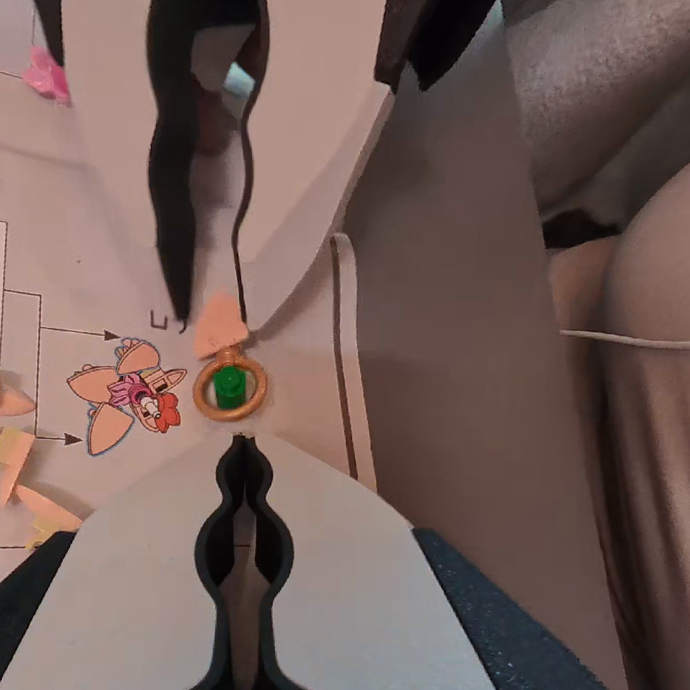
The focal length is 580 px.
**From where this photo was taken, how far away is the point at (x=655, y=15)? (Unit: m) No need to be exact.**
0.28 m

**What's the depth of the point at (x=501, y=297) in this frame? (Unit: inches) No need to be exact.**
9 in

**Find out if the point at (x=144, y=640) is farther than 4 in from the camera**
no

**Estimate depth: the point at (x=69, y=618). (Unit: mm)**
68 mm

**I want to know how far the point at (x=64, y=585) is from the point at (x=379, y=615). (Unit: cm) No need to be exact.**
5 cm

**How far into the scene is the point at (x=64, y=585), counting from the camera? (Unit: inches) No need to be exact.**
3 in

